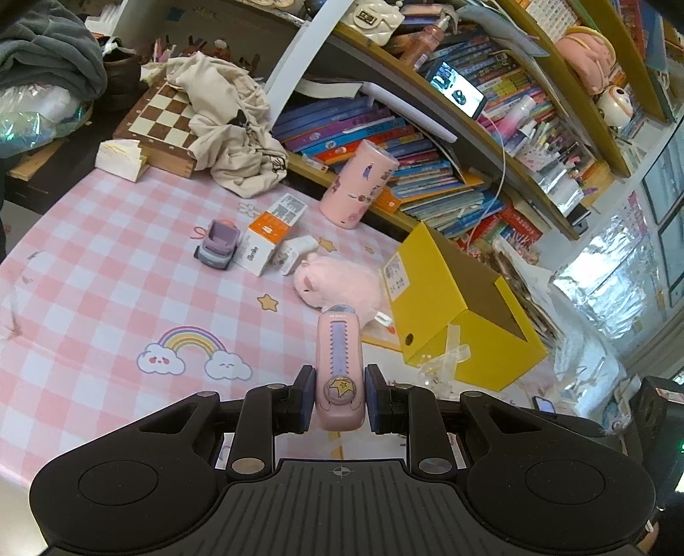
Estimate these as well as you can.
In the real world, how wide is the pink cylinder near (367, 172)? In mm, please. Answer: About 81mm.
What's the z-distance of the pink plush near (326, 282) from the camera? In mm, please. Answer: About 363mm.
Looking at this photo, is the cardboard box near (438, 286) or the pink cylinder near (367, 172) farther from where the picture was taken? Answer: The pink cylinder.
how far away is the pink utility knife near (340, 402) from the camera in this shot
In mm, please. Answer: About 124mm.
